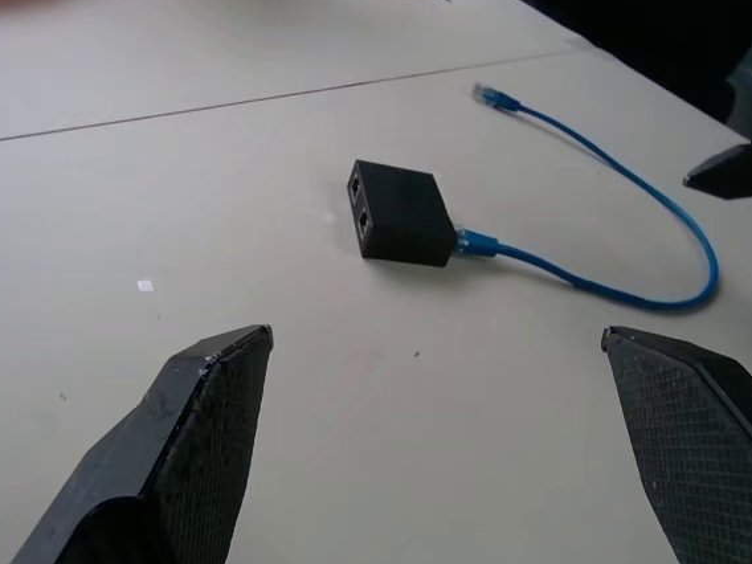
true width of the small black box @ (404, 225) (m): 0.050
